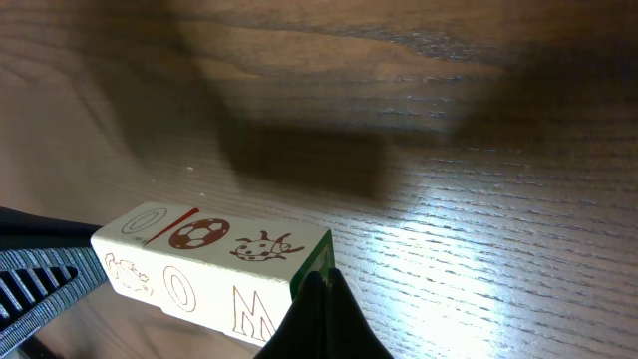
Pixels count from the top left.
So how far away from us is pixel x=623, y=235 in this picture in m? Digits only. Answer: 0.098
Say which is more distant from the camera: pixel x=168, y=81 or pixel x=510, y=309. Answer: pixel x=168, y=81
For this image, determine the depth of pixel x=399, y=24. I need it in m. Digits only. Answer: 0.116
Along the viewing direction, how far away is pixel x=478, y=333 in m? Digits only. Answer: 0.130
